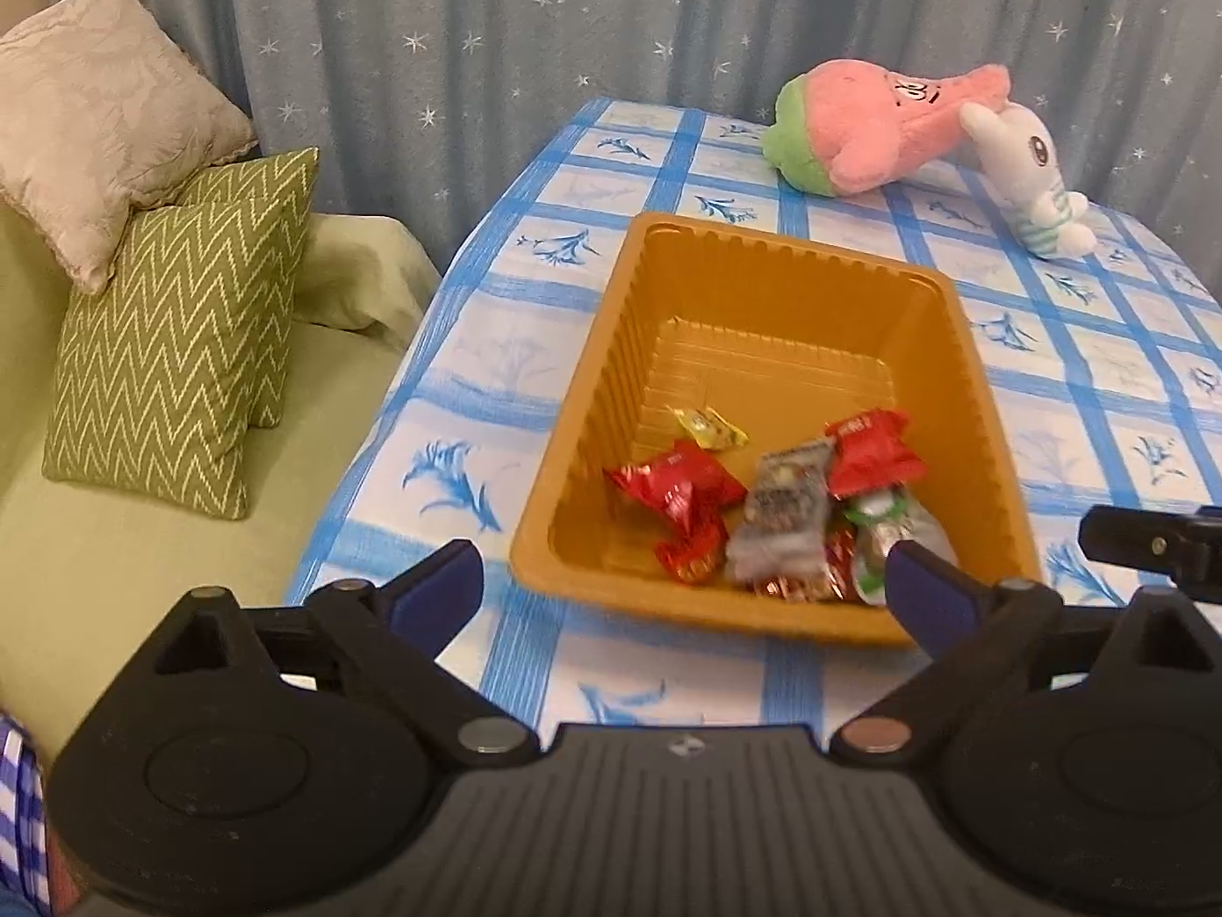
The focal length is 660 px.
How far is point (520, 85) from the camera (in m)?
0.799
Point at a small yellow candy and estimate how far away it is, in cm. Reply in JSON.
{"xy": [706, 426], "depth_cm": 35.6}
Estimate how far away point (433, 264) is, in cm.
97.2
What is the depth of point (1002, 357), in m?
0.451
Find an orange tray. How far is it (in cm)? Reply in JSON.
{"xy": [982, 402], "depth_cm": 31.7}
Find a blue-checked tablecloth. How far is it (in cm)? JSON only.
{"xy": [1141, 393], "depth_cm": 44.5}
